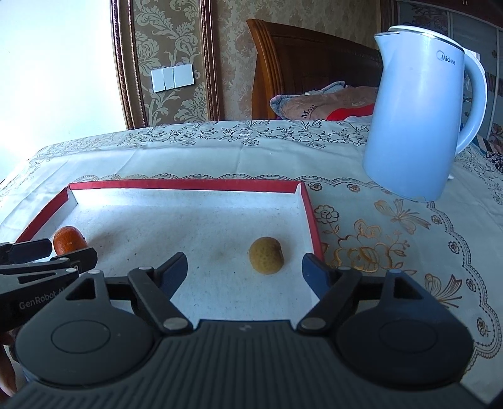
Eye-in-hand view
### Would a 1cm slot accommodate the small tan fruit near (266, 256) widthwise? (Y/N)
N

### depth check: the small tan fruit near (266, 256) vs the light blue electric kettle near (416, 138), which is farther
The light blue electric kettle

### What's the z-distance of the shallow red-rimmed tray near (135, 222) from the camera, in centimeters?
24.6cm

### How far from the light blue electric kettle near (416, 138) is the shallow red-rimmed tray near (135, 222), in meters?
0.359m

